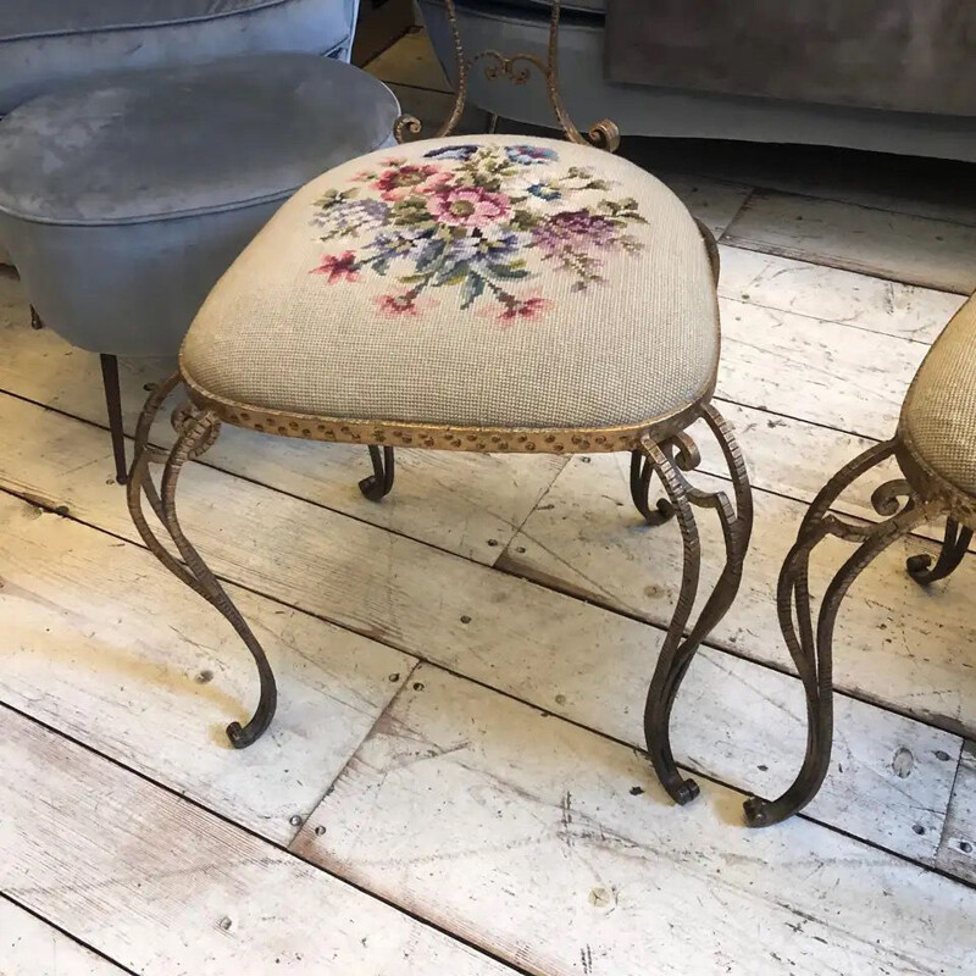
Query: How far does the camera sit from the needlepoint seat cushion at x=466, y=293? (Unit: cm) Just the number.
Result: 128.6
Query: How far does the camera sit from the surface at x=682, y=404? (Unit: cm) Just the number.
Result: 124.8
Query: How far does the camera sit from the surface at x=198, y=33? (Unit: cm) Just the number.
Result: 190.5
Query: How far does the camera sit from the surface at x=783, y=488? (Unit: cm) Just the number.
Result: 179.1
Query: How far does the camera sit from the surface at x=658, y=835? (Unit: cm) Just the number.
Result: 145.2
